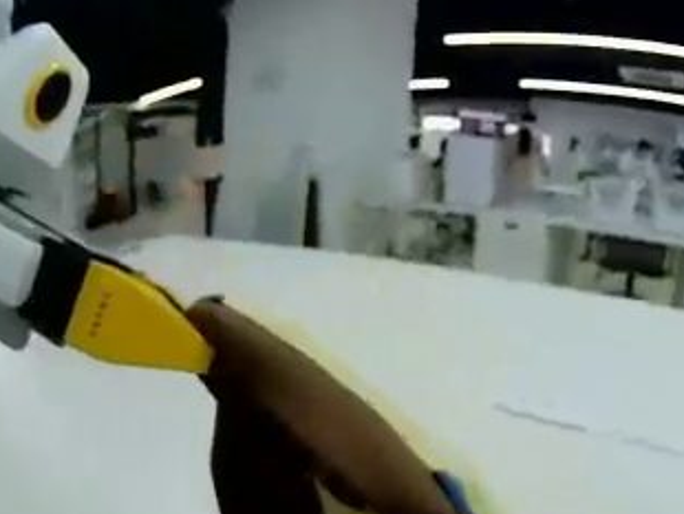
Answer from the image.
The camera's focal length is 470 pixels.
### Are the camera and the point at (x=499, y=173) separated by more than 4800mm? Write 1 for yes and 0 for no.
0

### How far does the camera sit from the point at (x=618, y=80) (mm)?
4970mm

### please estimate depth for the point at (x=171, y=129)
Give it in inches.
206.6in

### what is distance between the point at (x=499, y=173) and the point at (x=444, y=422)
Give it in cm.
233.2cm

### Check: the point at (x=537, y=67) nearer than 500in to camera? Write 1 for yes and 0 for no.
1

